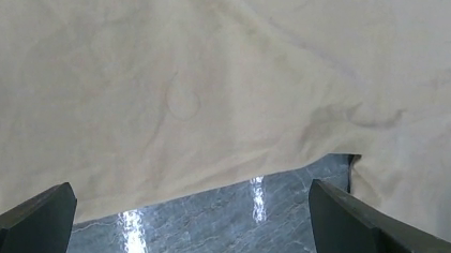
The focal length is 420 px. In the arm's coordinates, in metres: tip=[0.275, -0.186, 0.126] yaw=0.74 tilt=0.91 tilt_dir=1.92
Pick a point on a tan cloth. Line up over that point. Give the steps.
Tan cloth: pixel (141, 43)
Going straight down, the gripper lands at: (108, 162)
Error right in the image ≈ 0.021 m
Error up in the image ≈ 0.072 m
Image right, in the arm's axes = (cos(yaw), sin(yaw)) = (cos(0.74), sin(0.74)) = (0.738, 0.674)
Image up, in the arm's axes = (-sin(yaw), cos(yaw)) = (-0.674, 0.738)
Move = error right × image right + error up × image up = 0.021 × (0.738, 0.674) + 0.072 × (-0.674, 0.738) = (-0.033, 0.067) m
Target = tip + move = (0.275, -0.186) + (-0.033, 0.067) = (0.242, -0.119) m
Length of the move = √((-0.033)² + 0.067²) = 0.075 m
Lined up to begin with (within 0.02 m)? 0.075 ≥ 0.02, so no
